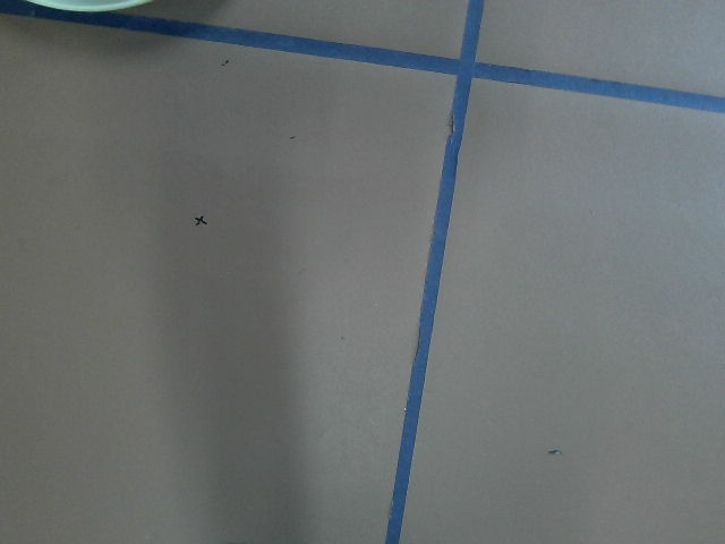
Input: How far away does the spot at pixel (293,184) sit from the point where this was shot? No need to be exact.
Output: About 36 cm.
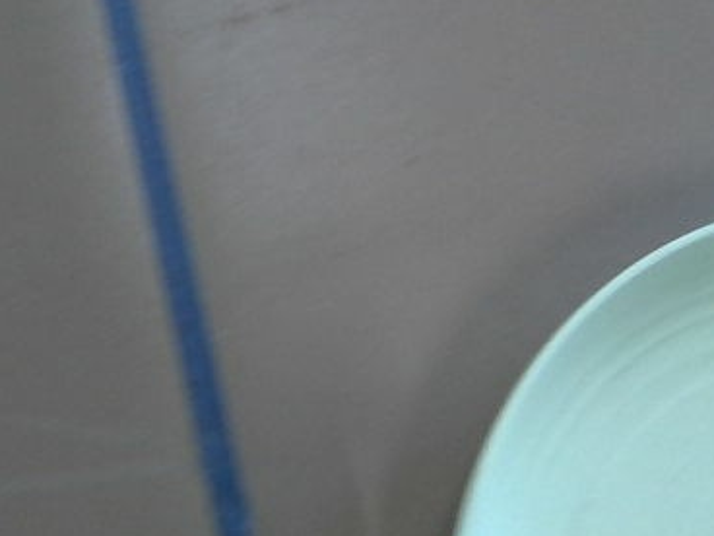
Input: How far away does the spot at pixel (592,171) sit from the point where this was shot? No need to be exact.
Output: About 29 cm.
